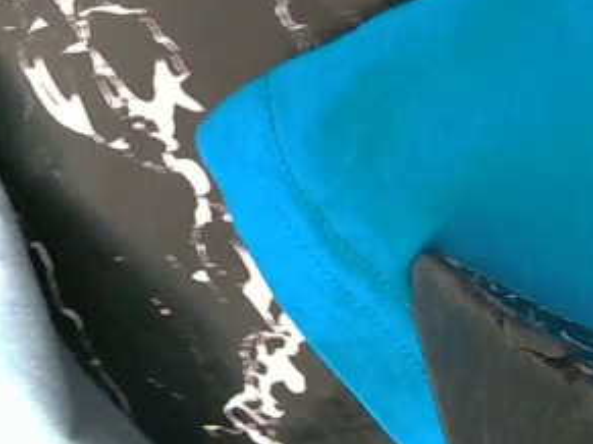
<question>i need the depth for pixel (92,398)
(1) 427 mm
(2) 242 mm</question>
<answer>(2)</answer>
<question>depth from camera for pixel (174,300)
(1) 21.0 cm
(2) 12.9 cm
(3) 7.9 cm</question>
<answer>(1)</answer>
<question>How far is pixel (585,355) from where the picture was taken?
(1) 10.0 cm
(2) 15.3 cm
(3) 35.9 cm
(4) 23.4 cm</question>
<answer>(1)</answer>
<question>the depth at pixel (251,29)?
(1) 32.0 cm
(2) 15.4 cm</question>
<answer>(2)</answer>
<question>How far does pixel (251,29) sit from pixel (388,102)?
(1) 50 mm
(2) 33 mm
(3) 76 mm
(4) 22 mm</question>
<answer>(2)</answer>
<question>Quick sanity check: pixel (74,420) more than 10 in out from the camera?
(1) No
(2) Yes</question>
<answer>(1)</answer>
